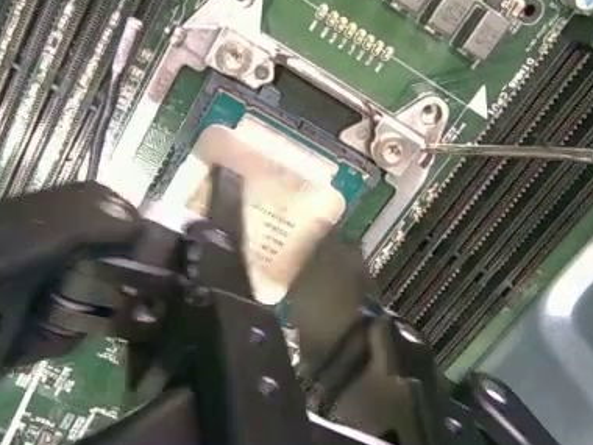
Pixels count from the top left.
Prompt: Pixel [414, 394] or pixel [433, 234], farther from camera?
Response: pixel [433, 234]

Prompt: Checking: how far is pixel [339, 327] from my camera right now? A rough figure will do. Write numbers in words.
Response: thirteen centimetres

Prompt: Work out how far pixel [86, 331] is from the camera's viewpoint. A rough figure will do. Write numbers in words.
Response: ten centimetres

